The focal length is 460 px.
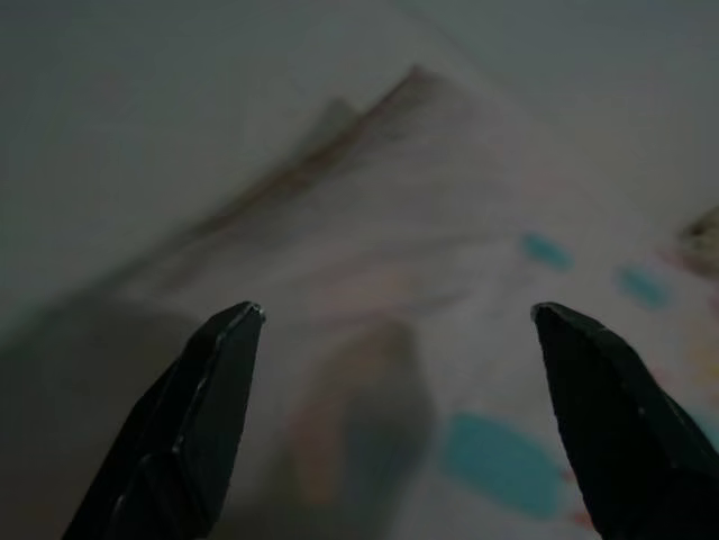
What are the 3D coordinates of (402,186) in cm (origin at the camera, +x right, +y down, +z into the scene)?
(1.8, -3.9, 21.7)

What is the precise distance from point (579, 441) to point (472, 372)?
0.188 ft

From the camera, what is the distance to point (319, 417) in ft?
0.405

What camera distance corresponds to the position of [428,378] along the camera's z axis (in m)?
0.141

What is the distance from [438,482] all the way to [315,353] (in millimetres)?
49

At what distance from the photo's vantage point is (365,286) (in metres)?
0.163

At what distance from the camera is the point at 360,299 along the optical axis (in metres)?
0.158

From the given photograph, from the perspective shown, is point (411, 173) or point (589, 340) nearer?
point (589, 340)

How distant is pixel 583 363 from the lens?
0.090m

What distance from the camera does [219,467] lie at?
8.2cm

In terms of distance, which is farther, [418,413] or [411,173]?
[411,173]

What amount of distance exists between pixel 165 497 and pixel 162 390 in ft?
0.054

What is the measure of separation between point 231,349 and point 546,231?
0.178 m

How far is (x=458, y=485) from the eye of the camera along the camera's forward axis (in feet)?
0.405

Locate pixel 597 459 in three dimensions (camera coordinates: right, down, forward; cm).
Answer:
(4.2, 3.5, 8.2)

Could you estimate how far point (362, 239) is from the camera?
0.183m

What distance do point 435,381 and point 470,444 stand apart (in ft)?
0.067

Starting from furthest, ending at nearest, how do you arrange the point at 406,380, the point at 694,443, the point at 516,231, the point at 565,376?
the point at 516,231 > the point at 406,380 > the point at 565,376 > the point at 694,443

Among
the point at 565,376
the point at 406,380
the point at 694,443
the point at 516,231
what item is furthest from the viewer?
the point at 516,231

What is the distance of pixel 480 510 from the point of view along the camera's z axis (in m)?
0.121

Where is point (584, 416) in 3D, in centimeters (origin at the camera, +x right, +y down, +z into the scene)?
(4.2, 2.9, 8.8)

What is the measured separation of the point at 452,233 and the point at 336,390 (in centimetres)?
9.6
